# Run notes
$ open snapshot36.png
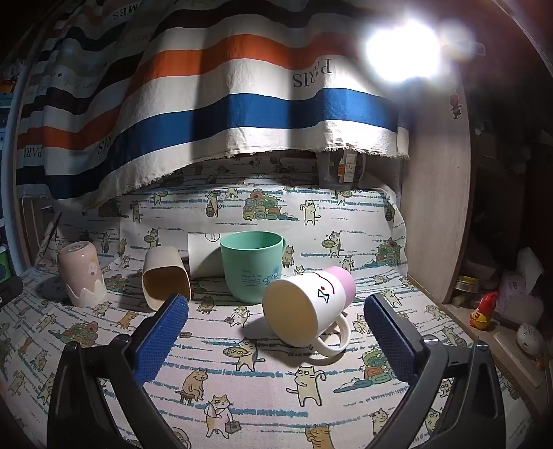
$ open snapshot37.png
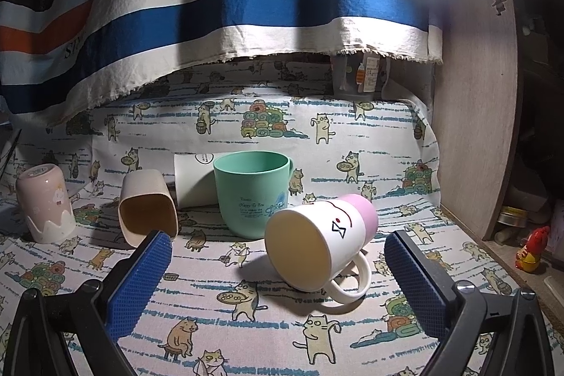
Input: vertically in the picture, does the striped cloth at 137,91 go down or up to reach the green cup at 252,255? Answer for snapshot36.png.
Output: Down
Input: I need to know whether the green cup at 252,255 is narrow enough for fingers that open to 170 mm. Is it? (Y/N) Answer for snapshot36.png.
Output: Y
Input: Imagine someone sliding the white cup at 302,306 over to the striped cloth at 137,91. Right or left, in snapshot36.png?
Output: Left
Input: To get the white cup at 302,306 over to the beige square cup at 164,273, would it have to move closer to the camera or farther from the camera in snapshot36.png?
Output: Farther
